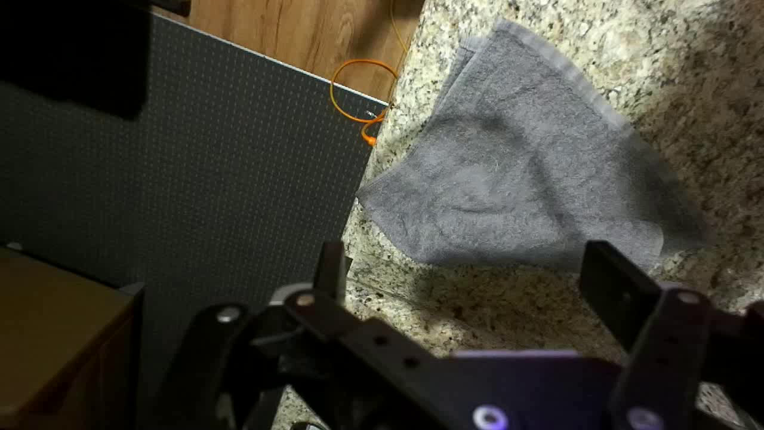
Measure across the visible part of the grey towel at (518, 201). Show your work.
True size ~ 27.1 cm
Opposite edges: (454, 263), (615, 111)
Size in pixels = sqrt((615 - 454)**2 + (263 - 111)**2) = 221 px
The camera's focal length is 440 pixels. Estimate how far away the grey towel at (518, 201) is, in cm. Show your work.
Depth = focal length * true size / size in pixels = 440 * 27.1 / 221 = 54.0 cm
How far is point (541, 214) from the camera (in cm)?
55.9
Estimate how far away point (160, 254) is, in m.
1.846
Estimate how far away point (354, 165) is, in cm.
154.4
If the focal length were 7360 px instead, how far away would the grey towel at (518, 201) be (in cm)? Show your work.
Depth = focal length * true size / size in pixels = 7360 * 27.1 / 221 = 902.5 cm
